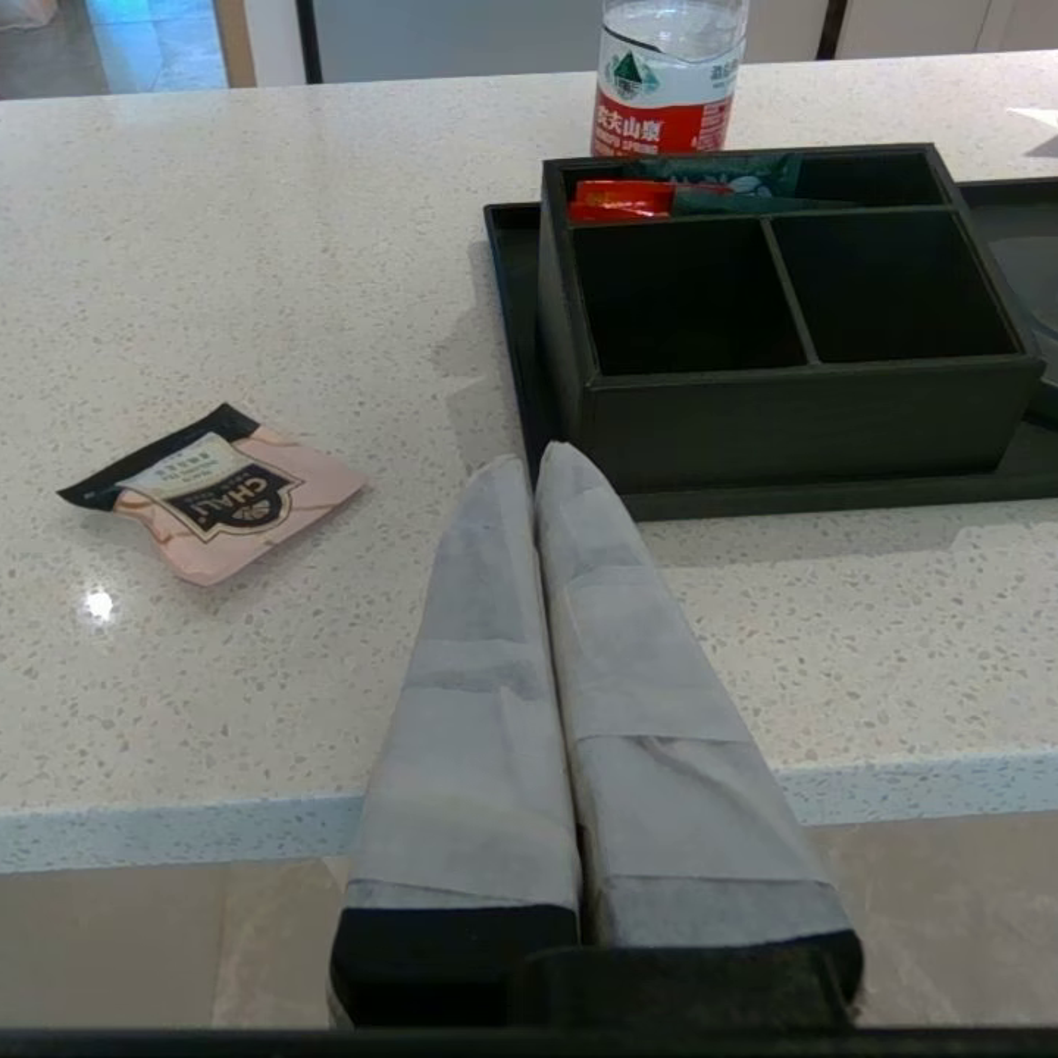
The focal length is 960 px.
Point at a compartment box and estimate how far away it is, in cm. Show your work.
Pixel: (785, 347)
Opposite edges: (785, 213), (796, 479)
Size in the image = √((796 − 785)² + (479 − 213)²) = 266 px
Actual size ≈ 9.9 cm
Depth = focal length × actual size / size in the image = 960 × 9.9 / 266 = 35.7 cm
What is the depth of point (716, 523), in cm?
36.7
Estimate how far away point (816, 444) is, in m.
0.35
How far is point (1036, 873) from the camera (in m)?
1.13
